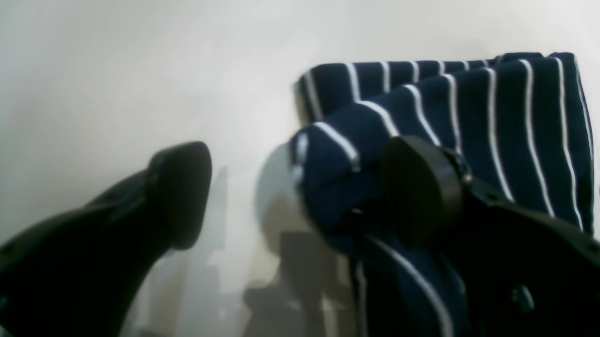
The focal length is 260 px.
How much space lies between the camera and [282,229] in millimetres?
142

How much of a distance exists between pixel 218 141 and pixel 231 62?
0.046m

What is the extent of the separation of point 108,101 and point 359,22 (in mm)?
157

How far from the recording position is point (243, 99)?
0.468 ft

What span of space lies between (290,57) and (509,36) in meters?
0.211

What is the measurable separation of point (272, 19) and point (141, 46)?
0.241 feet

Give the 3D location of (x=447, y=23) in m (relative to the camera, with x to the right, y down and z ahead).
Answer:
(0.113, -0.118, 0.201)

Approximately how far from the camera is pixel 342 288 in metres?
0.148

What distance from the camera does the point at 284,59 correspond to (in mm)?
153

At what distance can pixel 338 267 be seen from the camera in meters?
0.149

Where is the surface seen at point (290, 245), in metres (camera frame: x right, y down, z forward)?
(-0.008, 0.042, 0.143)

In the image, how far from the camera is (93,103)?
11.9 cm

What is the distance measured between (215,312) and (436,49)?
23.0cm

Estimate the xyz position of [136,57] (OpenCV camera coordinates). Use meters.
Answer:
(-0.084, -0.057, 0.126)

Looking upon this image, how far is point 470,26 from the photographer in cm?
21.0

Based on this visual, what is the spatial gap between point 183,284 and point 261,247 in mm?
41

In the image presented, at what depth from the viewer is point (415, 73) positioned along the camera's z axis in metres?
0.163

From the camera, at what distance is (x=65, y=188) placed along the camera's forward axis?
0.370ft
